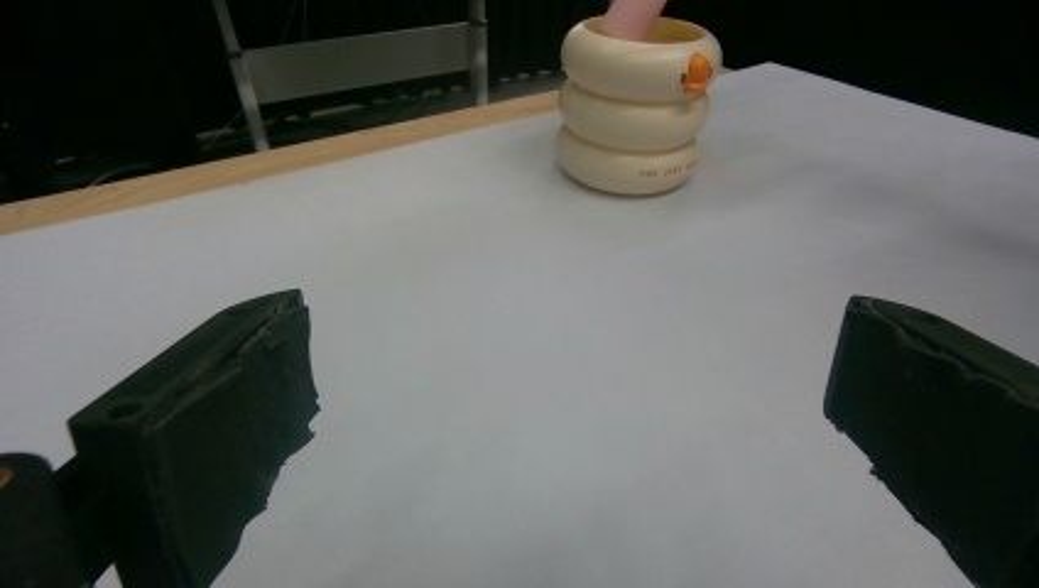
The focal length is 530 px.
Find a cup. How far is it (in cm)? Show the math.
Position in the image: (635, 121)
Opposite edges: (559, 94), (708, 101)
Size in pixels = √((708 − 559)² + (101 − 94)²) = 149 px
Actual size ≈ 9.7 cm
Distance = focal length × actual size / size in pixels = 530 × 9.7 / 149 = 34.5 cm
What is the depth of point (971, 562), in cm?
6.4
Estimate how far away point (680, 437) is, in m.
0.215
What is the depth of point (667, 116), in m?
0.330
